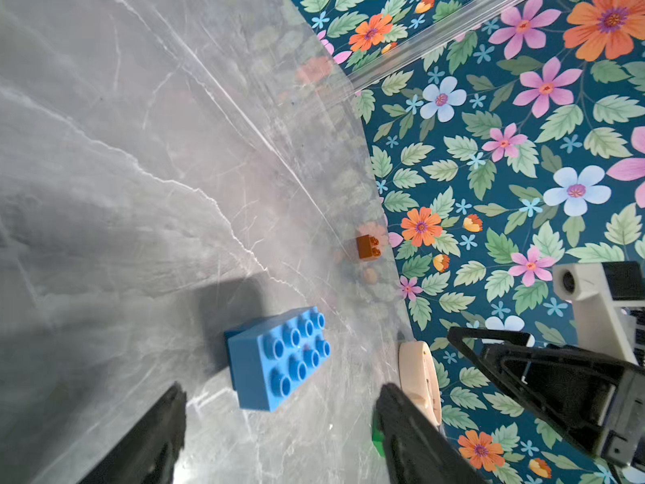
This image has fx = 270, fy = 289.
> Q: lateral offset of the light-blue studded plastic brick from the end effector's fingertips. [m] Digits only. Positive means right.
-0.003
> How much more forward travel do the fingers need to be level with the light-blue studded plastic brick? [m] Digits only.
0.033
